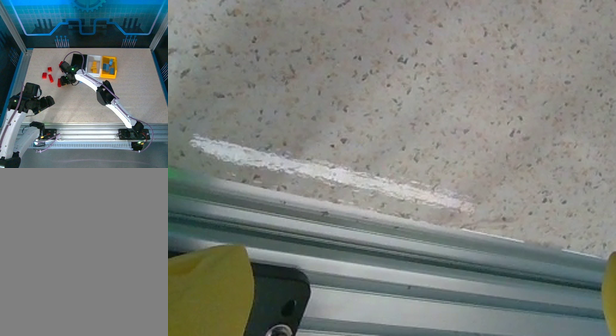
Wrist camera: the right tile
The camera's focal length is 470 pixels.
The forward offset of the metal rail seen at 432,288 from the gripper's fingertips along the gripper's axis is 14.4 cm.
